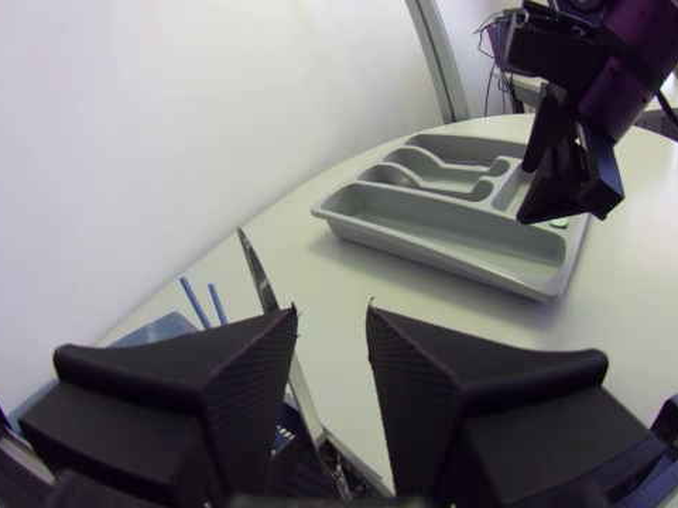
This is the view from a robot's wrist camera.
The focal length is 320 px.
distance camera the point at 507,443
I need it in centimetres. 3.5 centimetres
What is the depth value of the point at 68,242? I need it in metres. 0.448 metres
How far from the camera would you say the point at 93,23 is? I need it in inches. 13.7 inches
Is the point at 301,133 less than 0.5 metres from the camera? No
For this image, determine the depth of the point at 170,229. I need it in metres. 0.586 metres
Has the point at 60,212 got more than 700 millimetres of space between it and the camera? No
